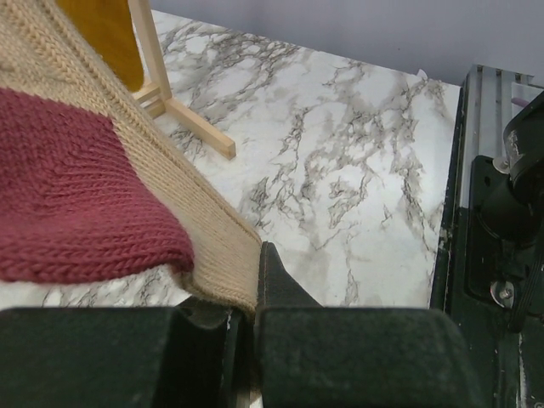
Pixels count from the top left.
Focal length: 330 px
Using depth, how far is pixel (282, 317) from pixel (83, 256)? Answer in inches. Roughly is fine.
2 inches

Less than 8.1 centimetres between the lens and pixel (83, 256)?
yes

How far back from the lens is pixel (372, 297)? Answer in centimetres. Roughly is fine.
33 centimetres

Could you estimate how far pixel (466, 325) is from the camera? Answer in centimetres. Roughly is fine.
31 centimetres

